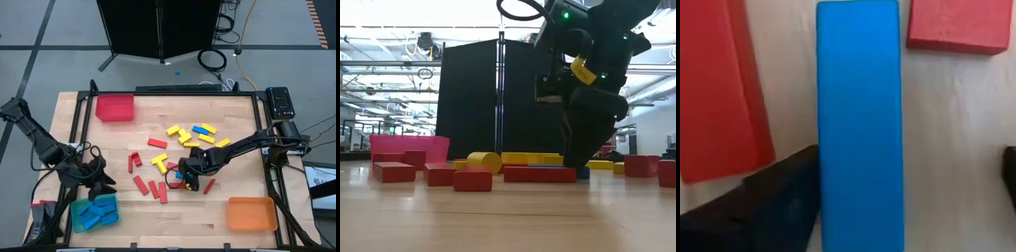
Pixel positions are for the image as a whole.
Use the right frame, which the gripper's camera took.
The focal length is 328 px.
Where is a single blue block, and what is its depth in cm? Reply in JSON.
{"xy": [857, 123], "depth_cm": 7.8}
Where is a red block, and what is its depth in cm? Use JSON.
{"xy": [703, 104], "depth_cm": 8.7}
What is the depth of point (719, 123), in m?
0.09
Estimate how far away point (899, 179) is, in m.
0.08
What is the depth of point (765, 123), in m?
0.10
